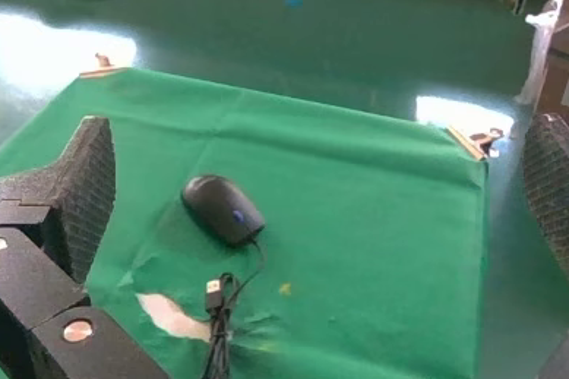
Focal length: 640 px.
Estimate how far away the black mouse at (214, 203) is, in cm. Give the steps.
Real size ≈ 9.6 cm
Edge pixels: (190, 179), (252, 241)
Size in pixels = √((252 − 190)² + (241 − 179)²) = 88 px
Depth = focal length × real size / size in pixels = 640 × 9.6 / 88 = 69.8 cm
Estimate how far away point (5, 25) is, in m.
2.370
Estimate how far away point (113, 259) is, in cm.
63.7
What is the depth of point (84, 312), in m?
0.090
